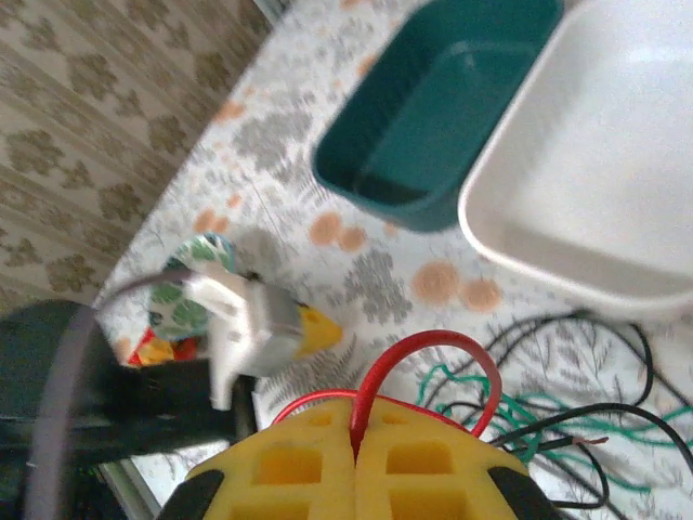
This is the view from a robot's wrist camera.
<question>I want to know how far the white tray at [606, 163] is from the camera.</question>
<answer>32.6 centimetres</answer>
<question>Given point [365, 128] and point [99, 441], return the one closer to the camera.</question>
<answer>Point [99, 441]</answer>
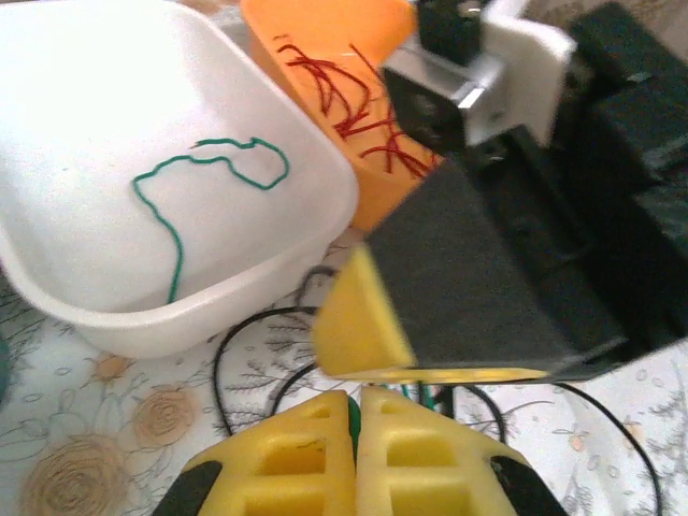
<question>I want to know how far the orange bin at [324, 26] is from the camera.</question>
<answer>38.6 centimetres</answer>
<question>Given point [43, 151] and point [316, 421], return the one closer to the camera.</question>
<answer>Point [316, 421]</answer>
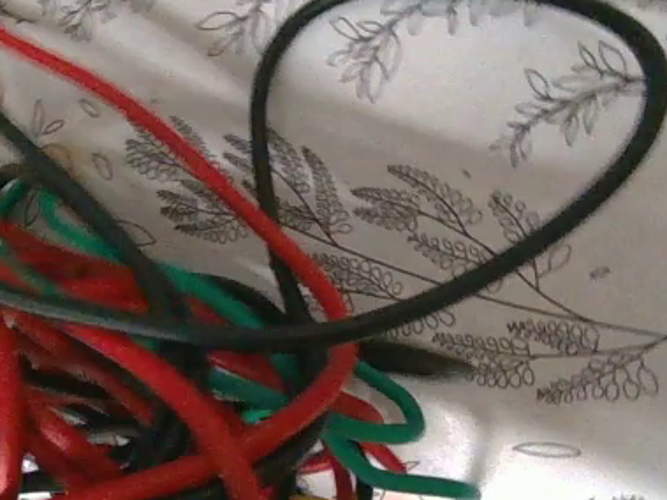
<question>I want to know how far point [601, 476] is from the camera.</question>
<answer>12.4 centimetres</answer>
